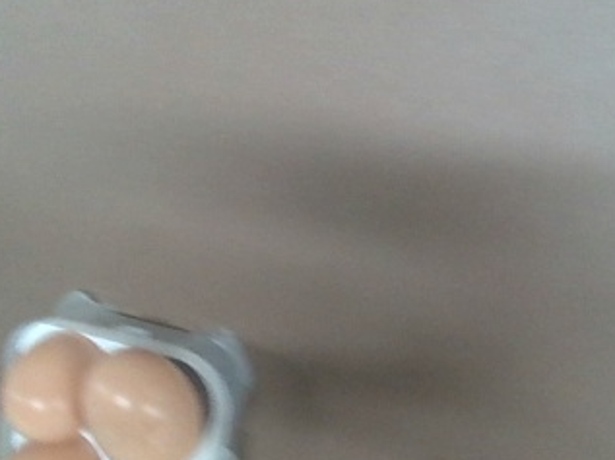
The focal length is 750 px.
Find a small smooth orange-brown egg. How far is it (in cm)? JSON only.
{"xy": [140, 402], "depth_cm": 28.7}
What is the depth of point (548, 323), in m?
0.303
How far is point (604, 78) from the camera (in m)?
0.282
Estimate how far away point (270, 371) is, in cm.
33.4
